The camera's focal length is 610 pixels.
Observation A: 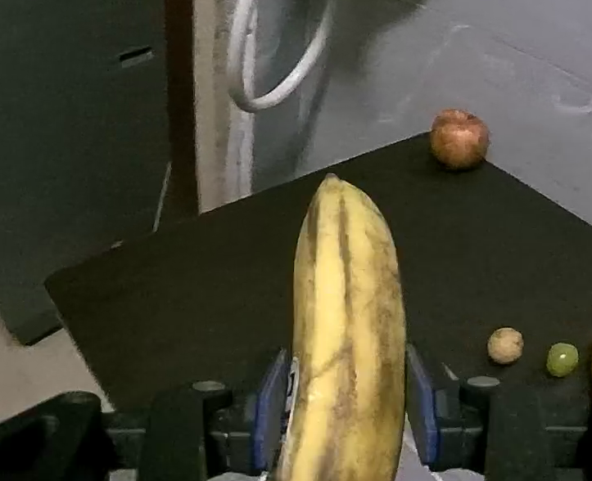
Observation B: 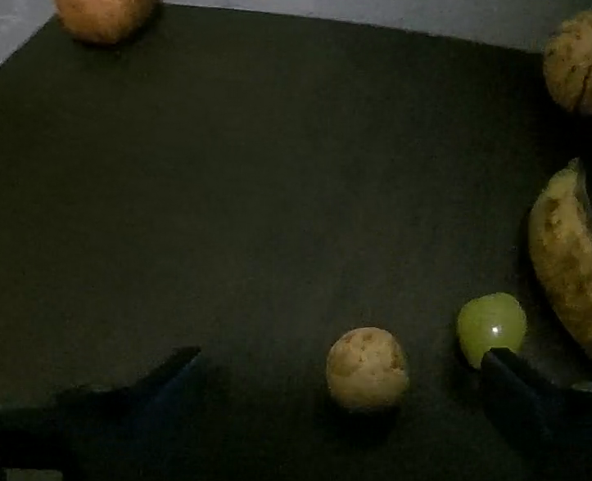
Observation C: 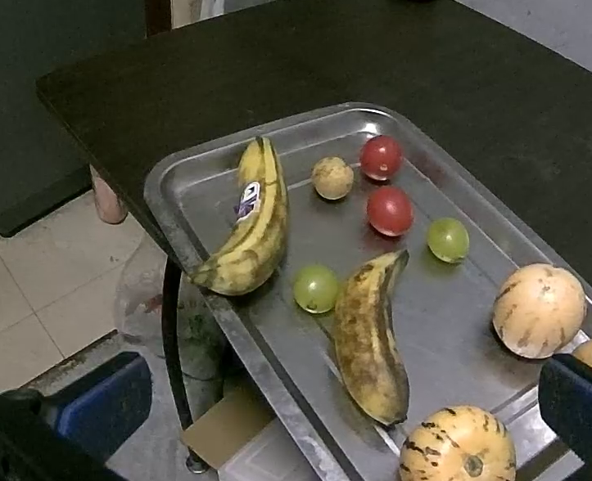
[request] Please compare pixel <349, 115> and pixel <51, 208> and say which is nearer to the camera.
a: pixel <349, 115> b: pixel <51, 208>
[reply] a
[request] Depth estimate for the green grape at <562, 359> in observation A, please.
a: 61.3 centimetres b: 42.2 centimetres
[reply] b
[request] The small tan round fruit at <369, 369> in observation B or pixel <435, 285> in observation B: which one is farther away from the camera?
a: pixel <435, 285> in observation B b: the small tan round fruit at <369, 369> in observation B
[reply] a
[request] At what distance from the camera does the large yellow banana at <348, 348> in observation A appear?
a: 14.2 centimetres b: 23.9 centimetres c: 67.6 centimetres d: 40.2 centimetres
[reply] a
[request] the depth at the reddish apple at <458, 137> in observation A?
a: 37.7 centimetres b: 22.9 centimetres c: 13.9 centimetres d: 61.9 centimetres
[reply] d
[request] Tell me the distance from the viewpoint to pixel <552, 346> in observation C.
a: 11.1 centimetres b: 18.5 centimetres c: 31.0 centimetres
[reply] c
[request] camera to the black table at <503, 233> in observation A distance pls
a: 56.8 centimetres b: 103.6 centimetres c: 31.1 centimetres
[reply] a
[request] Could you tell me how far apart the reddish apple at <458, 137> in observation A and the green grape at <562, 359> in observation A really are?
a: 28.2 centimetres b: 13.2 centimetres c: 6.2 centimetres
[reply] a
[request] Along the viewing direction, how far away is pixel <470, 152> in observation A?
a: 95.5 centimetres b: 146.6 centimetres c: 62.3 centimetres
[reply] c
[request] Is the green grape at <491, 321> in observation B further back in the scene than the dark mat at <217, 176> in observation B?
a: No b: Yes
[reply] a
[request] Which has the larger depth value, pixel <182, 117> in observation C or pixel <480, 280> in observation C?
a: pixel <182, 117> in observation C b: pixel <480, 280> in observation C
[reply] a
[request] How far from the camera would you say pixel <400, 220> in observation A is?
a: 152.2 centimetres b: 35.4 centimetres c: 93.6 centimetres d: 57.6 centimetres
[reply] d
